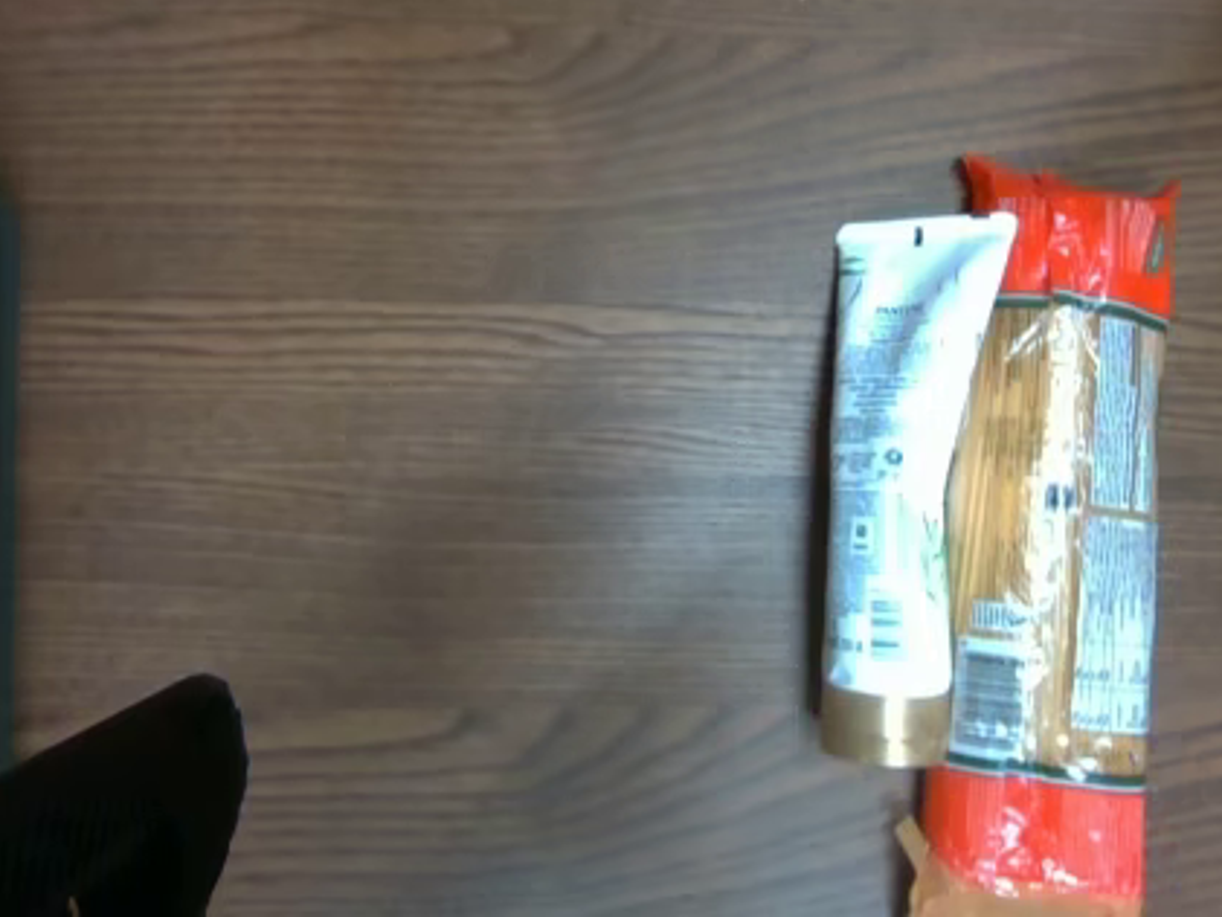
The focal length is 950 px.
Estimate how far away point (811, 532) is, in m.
0.39
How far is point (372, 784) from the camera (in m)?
0.36
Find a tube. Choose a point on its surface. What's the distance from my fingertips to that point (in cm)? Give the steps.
Where the fingertips would meet: pixel (714, 731), depth ≈ 9.5 cm
Tube: pixel (921, 265), depth ≈ 37.3 cm
Ahead = object depth - fingertip depth = 37.3 - 9.5 = 27.8 cm
Right of the fingertips ≈ 7.9 cm
Down from the fingertips ≈ -8.6 cm
Total distance = √(ahead² + right² + down²) = √(27.8² + 7.9² + (-8.6)²) = 30.2 cm
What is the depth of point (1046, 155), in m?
0.42
